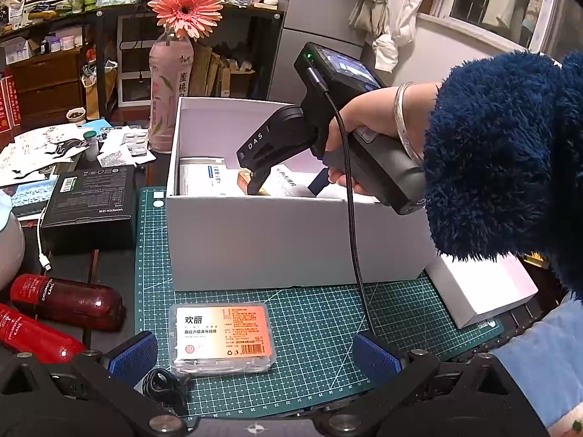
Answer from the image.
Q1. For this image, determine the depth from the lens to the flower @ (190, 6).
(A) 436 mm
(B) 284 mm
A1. B

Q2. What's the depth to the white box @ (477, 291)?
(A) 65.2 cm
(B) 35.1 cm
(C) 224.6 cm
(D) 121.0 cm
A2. B

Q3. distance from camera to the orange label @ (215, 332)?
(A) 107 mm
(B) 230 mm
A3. B

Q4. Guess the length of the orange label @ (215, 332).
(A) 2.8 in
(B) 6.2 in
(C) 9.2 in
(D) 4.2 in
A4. A

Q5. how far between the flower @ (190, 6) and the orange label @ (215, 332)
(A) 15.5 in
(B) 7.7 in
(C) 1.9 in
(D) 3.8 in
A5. A

